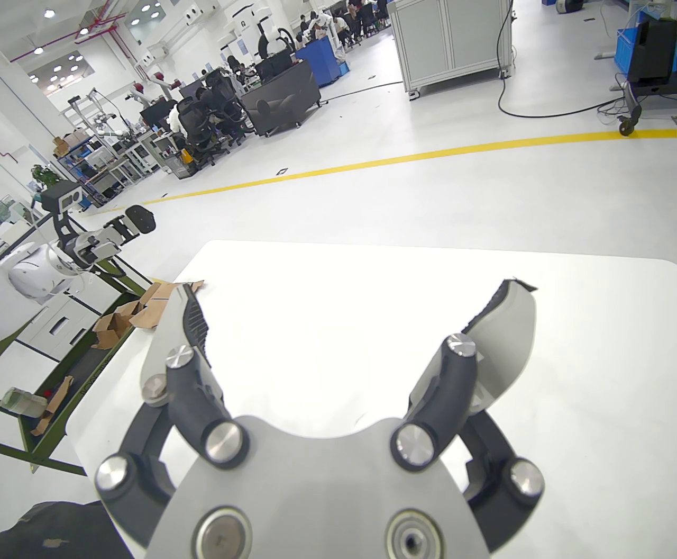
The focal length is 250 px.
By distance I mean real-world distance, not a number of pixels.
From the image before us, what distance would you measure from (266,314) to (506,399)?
15.98 inches

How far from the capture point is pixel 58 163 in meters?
2.895

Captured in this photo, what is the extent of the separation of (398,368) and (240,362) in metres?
0.282

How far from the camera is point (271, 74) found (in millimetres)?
2115

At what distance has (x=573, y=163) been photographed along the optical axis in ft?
4.017

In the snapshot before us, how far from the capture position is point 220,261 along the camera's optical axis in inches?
27.35

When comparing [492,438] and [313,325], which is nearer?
[492,438]

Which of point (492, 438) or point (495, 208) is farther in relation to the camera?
point (495, 208)

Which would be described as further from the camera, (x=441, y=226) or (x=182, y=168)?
(x=182, y=168)

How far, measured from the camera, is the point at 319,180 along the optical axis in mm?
2104

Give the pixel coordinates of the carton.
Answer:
(159, 305)

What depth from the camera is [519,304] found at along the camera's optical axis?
0.080 meters

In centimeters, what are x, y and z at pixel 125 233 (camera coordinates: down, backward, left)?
(-6.3, -46.7, 39.5)

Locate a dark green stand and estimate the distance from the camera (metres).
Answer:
[69, 381], 0.839 metres

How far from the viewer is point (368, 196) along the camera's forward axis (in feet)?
5.612

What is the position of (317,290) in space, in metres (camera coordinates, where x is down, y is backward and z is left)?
(0.047, -0.492, 0.030)

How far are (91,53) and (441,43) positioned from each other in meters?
5.368

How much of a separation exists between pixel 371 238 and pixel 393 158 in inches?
33.82

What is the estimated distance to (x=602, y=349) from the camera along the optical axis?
25.4cm
